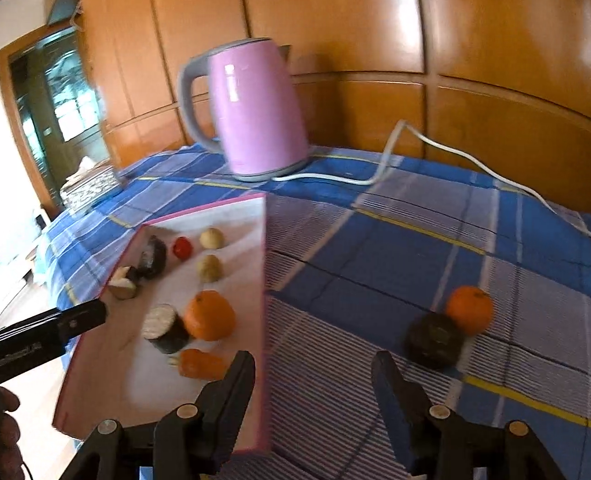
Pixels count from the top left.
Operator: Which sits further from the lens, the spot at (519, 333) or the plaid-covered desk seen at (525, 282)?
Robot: plaid-covered desk seen at (525, 282)
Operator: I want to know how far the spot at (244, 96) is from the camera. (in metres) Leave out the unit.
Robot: 0.392
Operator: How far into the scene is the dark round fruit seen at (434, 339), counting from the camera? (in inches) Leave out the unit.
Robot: 6.5
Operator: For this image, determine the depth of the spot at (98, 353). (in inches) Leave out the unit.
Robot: 8.5
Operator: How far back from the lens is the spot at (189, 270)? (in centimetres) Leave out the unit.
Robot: 29.7
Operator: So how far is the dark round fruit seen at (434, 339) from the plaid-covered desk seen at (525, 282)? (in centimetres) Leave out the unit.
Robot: 14.8
